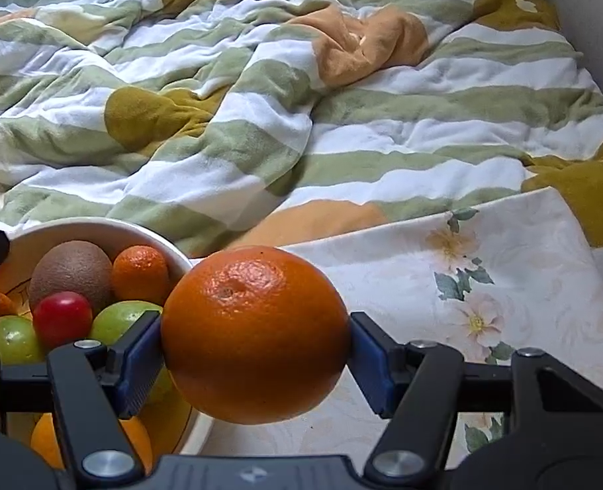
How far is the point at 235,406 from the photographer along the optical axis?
0.12 metres

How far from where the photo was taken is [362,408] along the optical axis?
0.24 metres

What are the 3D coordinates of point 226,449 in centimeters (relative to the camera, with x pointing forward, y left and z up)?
(23.1, 3.5, -10.3)

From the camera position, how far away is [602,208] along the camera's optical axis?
0.42m

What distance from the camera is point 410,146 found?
63.4 centimetres

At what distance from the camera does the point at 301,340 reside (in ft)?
0.38

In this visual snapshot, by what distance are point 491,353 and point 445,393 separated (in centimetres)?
19.2

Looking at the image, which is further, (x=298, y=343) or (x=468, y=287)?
(x=468, y=287)

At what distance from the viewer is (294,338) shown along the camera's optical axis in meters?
0.12

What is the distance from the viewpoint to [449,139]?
61.3 cm

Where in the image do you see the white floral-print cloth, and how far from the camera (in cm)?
(476, 274), 28.7 cm

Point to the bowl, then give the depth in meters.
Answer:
[86, 231], 0.278 meters

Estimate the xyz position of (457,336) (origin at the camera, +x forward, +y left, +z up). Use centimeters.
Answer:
(26.1, -8.6, -5.1)

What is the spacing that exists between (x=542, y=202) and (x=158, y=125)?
0.48m

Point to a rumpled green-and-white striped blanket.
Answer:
(212, 95)

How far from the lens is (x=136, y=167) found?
610mm

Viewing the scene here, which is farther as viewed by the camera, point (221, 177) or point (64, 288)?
point (221, 177)

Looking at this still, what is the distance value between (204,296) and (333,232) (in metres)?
0.36

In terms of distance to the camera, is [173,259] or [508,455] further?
[173,259]

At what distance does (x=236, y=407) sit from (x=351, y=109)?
2.016 ft
